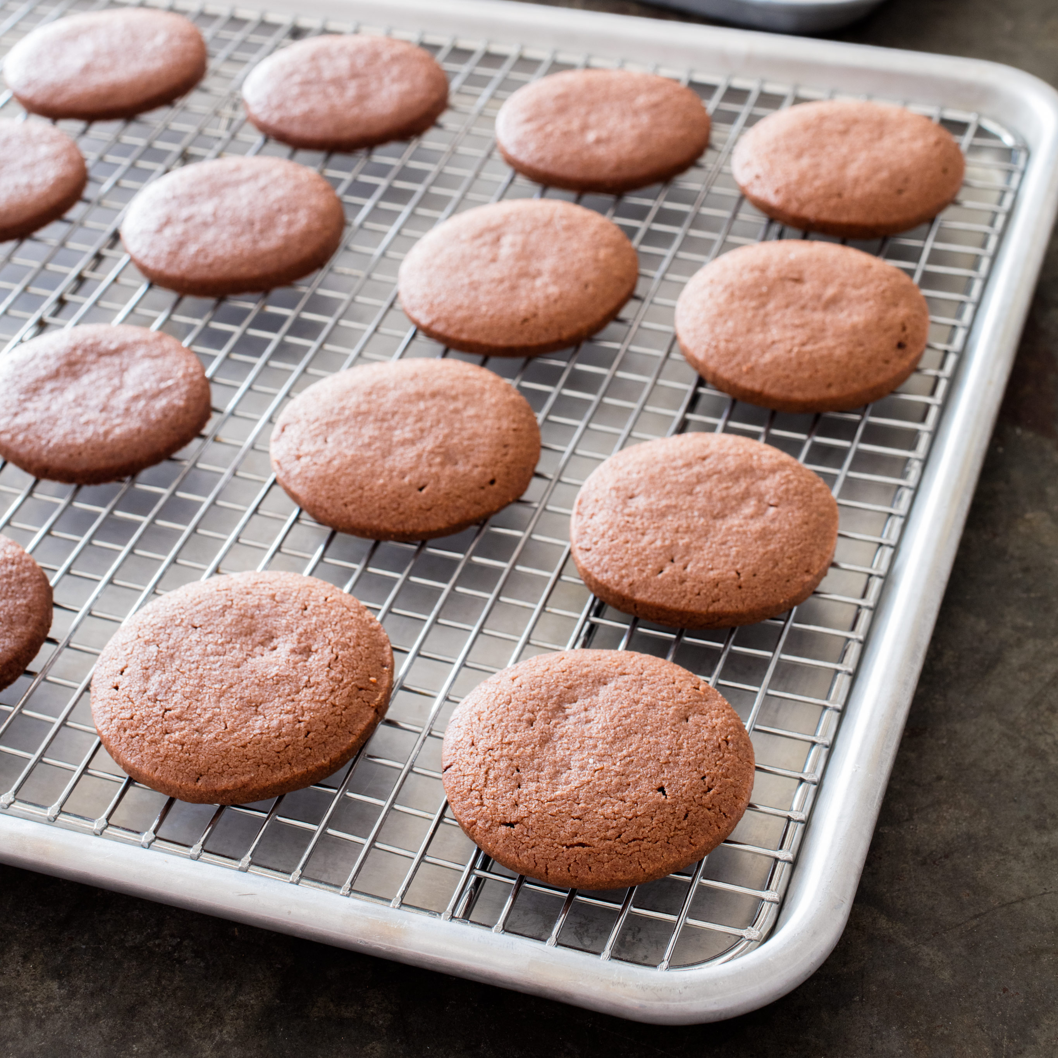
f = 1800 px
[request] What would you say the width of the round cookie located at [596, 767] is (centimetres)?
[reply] 6.7 centimetres
